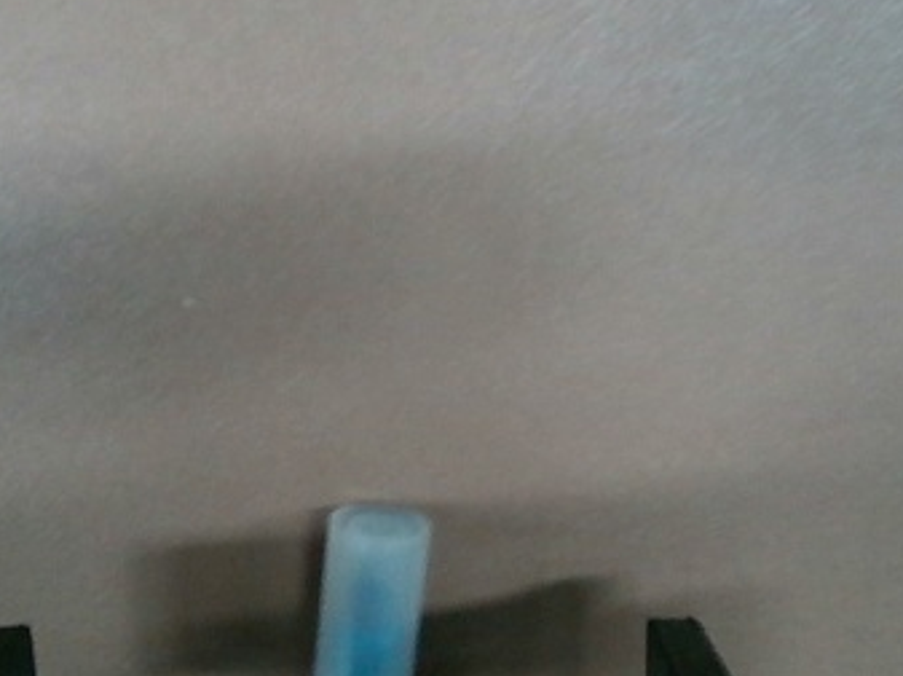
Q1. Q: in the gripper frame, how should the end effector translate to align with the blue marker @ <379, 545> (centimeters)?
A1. right by 0.6 cm, up by 1.6 cm

